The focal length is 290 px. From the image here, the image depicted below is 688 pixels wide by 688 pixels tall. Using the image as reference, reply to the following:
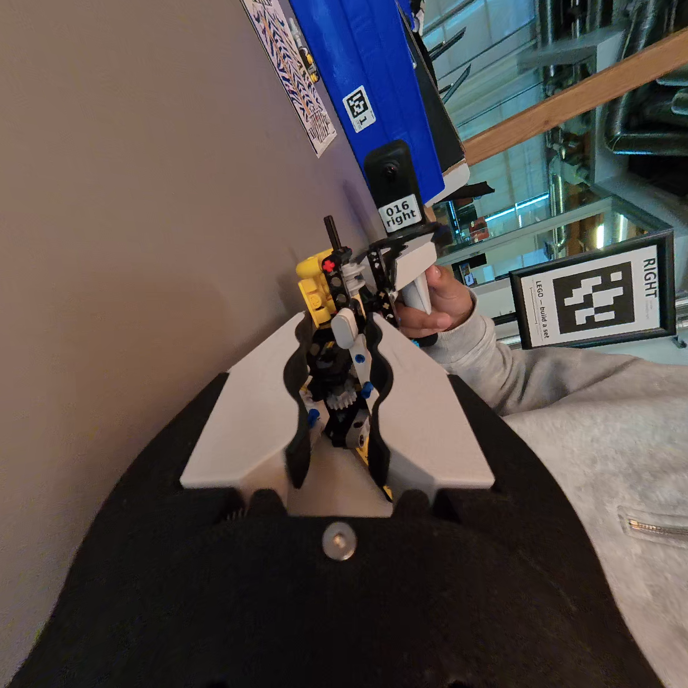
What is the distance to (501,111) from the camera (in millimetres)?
4958

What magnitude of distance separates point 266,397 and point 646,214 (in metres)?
4.080

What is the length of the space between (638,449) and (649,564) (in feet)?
0.327

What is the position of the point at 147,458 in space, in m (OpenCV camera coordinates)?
(-0.046, 0.027, 0.068)

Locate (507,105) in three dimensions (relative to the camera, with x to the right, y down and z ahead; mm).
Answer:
(2784, -4049, 4901)

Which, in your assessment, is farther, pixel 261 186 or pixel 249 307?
pixel 261 186

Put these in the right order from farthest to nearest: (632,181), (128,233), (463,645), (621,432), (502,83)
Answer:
(502,83)
(632,181)
(621,432)
(128,233)
(463,645)

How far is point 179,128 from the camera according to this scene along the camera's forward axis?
0.135m

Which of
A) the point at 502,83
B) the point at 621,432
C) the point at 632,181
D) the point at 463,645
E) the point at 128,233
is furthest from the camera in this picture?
the point at 502,83

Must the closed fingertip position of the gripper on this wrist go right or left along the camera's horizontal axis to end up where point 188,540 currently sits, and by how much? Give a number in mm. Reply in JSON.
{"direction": "left", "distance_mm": 27}

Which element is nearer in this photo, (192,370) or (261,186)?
(192,370)

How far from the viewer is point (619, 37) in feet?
9.003

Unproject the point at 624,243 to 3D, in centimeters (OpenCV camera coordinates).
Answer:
(63.6, -22.8, 65.5)

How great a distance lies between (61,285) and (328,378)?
0.101 metres

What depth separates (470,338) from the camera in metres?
0.363

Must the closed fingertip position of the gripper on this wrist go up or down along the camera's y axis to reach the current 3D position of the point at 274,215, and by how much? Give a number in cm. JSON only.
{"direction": "up", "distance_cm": 7.0}

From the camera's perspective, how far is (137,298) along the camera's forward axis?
0.100m

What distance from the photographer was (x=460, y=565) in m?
0.047

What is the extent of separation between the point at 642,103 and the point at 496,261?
7.314 ft

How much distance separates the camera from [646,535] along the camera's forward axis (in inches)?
9.50

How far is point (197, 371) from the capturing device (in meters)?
0.112

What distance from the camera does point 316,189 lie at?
0.262m

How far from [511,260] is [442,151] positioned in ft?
17.380

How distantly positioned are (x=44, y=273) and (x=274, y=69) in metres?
0.270

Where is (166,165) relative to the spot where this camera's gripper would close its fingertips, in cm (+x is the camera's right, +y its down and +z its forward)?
(-7.6, -6.2, -2.9)

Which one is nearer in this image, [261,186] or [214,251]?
[214,251]

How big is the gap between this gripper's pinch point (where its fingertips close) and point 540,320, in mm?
810
